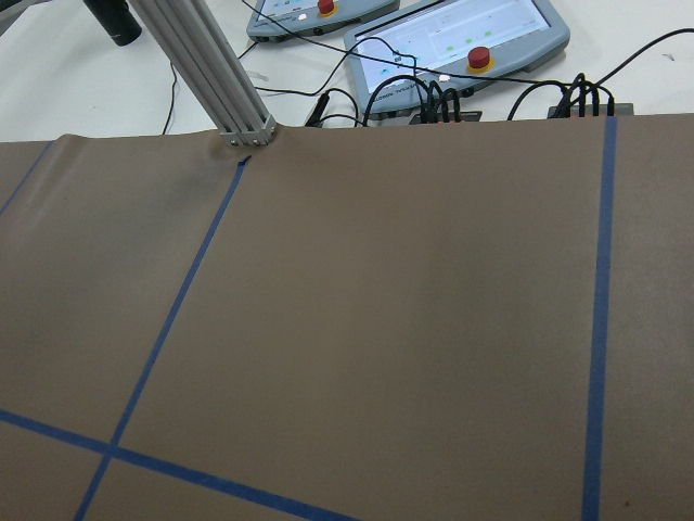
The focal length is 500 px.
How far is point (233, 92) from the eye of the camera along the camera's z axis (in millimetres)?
550

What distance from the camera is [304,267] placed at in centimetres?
49.9

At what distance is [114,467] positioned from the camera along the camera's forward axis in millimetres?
446

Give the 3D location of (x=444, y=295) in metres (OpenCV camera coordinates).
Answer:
(0.083, 0.032, 0.433)

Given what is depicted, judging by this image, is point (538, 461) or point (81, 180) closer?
point (538, 461)

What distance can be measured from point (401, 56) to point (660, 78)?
1.121 ft

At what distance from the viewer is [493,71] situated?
66.2 cm

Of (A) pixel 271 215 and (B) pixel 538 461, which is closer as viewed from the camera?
(B) pixel 538 461

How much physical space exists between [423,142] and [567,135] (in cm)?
14.1

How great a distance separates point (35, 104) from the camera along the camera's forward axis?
3.744ft

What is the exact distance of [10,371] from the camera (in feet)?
1.814

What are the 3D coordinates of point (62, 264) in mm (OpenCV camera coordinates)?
(-356, 7, 624)

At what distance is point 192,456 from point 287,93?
0.612 m

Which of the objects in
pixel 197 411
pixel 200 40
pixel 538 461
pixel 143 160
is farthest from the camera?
pixel 143 160

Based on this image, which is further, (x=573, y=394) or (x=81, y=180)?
(x=81, y=180)

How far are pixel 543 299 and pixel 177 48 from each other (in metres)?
0.428

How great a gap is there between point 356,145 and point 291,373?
268mm

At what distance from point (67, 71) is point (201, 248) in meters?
0.906

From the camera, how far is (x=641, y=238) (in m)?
0.404

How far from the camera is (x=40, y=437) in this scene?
1.605 ft

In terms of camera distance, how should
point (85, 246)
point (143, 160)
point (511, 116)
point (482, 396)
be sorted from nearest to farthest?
point (482, 396) → point (511, 116) → point (85, 246) → point (143, 160)

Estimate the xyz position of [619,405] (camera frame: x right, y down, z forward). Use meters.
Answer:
(0.187, 0.101, 0.345)

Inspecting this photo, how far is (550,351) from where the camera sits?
1.247 ft
